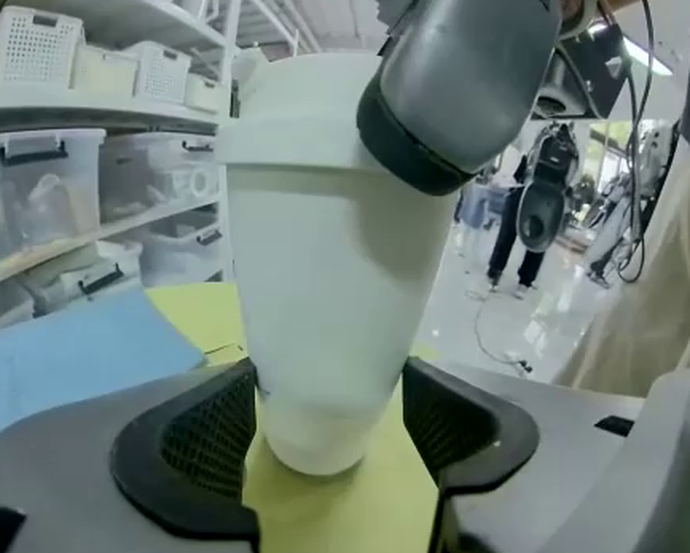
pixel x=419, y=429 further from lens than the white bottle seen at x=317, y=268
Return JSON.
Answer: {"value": true}
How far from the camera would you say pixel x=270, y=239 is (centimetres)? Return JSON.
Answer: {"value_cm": 6.7}
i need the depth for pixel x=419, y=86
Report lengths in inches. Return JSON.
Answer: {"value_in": 1.3}
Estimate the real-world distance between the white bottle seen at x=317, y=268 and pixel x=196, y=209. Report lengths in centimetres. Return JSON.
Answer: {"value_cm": 136.1}
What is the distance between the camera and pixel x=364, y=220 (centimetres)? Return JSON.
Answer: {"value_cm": 6.1}
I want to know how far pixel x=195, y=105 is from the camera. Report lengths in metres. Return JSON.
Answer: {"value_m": 0.786}
